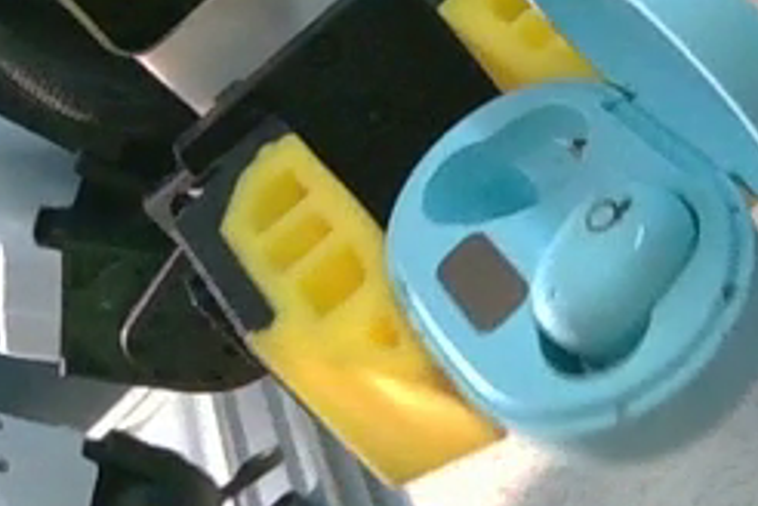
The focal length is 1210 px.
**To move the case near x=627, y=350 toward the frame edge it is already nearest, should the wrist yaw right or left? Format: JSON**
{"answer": "left"}

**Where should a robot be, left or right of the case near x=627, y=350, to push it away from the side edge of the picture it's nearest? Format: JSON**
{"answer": "right"}

